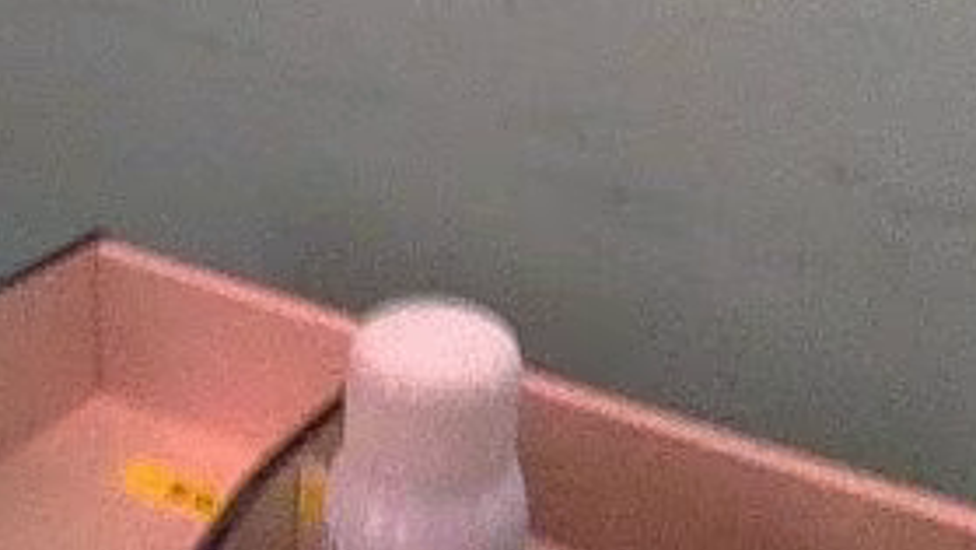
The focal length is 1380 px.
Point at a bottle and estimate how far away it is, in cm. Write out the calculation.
Location: (425, 509)
Edges: (326, 530), (521, 546)
Apparent span = √((521 − 326)² + (546 − 530)²) = 196 px
Physical span ≈ 4.0 cm
Distance from the camera = focal length × physical span / apparent span = 1380 × 4.0 / 196 = 28.2 cm
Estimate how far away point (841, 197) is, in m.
0.386
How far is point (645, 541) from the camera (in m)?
0.365
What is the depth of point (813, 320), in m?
0.403
